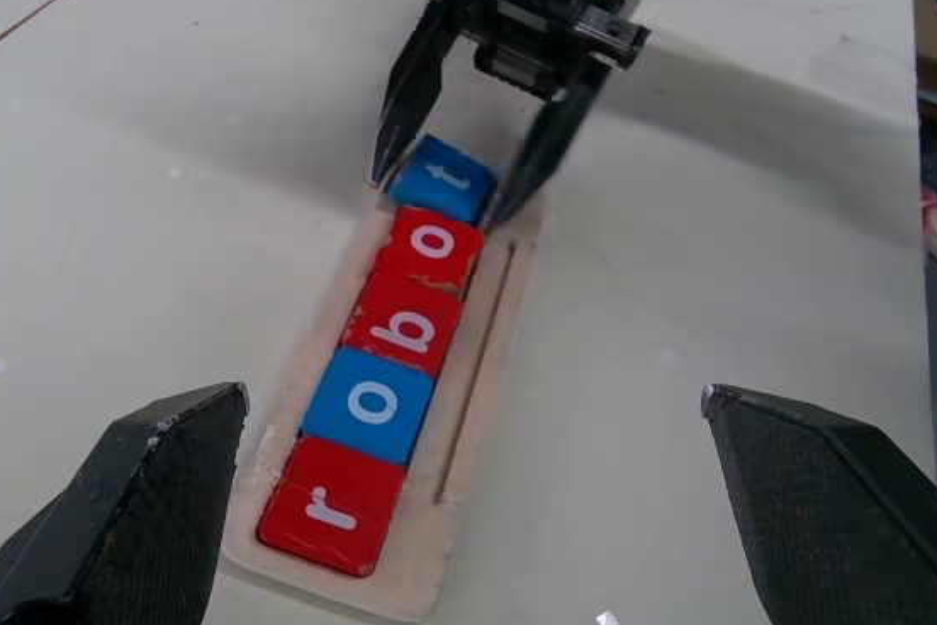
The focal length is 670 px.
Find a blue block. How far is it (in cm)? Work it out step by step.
Location: (372, 399)
Opposite edges: (318, 387), (421, 422)
Apparent size = √((421 − 318)² + (422 − 387)²) = 109 px
Actual size ≈ 3.2 cm
Distance from the camera = focal length × actual size / apparent size = 670 × 3.2 / 109 = 19.7 cm
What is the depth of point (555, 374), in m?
0.221
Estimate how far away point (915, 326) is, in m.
0.257
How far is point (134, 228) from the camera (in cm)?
22.7
